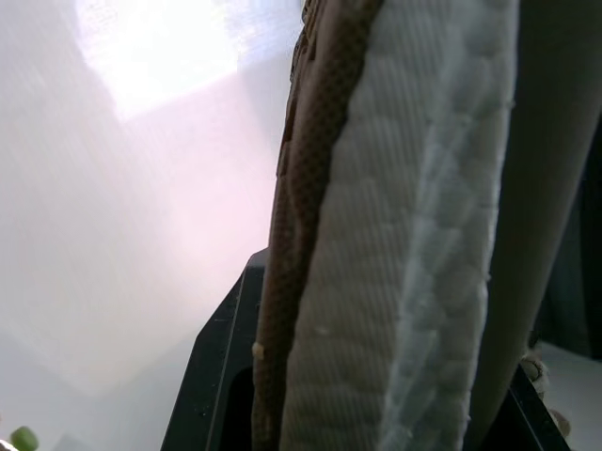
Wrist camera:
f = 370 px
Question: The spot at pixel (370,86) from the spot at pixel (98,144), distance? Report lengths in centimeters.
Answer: 55.7 cm

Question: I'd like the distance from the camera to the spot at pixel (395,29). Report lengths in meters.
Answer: 0.051 m

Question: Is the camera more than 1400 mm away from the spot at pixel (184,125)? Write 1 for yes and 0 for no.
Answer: 0

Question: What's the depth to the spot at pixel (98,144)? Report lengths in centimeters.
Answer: 51.5 cm

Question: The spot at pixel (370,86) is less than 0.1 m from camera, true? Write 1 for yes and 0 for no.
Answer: 1

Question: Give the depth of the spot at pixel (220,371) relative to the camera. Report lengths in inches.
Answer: 2.4 in

